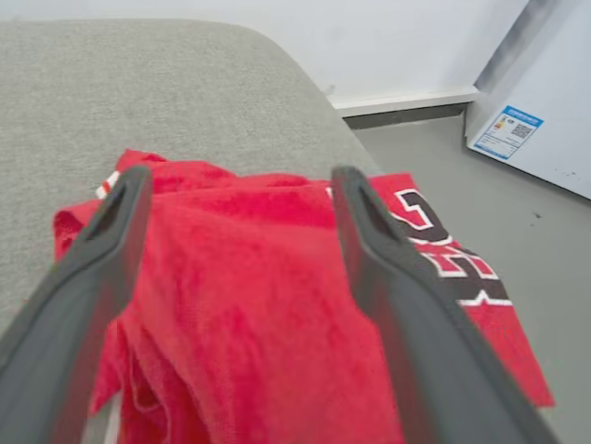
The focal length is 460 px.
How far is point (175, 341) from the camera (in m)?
0.159
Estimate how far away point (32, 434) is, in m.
0.056
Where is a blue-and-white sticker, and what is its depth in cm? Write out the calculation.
Pixel: (508, 133)
Endpoints: (486, 154), (526, 113)
Apparent size = sqrt((526 - 486)^2 + (154 - 113)^2) = 57 px
Actual size: about 11.3 cm
Depth = focal length * actual size / apparent size = 460 * 11.3 / 57 = 91.2 cm
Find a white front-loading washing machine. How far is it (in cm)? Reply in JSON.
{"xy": [580, 131], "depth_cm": 87.9}
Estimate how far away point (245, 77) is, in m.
0.373
